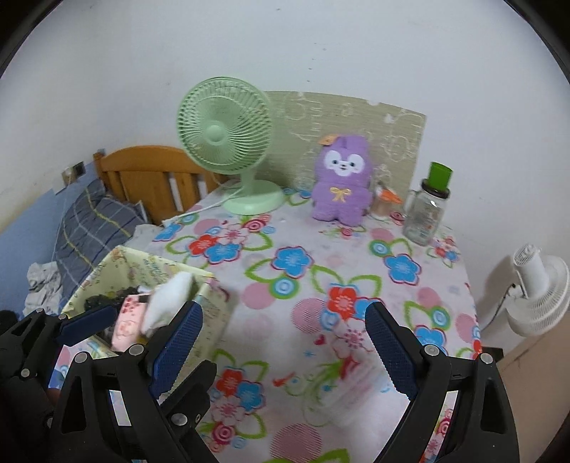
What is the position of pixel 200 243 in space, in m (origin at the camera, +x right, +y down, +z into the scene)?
(-0.180, -0.001, 0.453)

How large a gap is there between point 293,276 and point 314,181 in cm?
34.8

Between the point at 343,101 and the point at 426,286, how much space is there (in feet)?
1.545

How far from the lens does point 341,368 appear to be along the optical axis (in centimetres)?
25.4

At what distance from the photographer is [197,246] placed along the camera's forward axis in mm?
444

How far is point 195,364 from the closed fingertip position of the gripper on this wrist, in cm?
18.1

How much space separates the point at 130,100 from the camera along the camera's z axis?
62.5 centimetres

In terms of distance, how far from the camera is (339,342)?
0.285m

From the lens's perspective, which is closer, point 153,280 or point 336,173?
point 153,280

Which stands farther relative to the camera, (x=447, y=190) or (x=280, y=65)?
(x=280, y=65)

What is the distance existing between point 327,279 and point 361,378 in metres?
0.183

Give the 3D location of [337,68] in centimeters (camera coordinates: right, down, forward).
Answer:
(13.4, -43.3, 40.2)

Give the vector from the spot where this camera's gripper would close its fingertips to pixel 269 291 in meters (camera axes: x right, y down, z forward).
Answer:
(-0.024, 0.042, 0.229)

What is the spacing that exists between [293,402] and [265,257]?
0.269 metres

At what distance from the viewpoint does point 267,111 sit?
1.173 ft

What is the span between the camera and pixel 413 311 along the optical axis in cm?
31.6

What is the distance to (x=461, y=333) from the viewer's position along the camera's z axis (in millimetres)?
267

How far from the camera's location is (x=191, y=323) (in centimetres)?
9.8

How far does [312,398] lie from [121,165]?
1.208 meters

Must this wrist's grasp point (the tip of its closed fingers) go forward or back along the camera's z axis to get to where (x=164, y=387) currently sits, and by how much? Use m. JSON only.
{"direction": "back", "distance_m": 0.068}

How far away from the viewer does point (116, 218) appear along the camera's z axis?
0.793 meters

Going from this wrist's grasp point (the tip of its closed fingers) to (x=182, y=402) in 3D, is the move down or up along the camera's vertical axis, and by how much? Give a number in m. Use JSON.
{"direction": "down", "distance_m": 0.038}

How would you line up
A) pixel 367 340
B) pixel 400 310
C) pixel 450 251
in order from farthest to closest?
pixel 450 251 > pixel 400 310 > pixel 367 340

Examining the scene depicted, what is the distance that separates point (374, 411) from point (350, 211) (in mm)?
402

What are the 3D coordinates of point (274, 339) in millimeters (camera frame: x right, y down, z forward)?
(-12, 135, 292)

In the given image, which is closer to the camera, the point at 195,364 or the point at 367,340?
the point at 195,364

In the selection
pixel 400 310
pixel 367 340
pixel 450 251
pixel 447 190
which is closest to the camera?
pixel 367 340
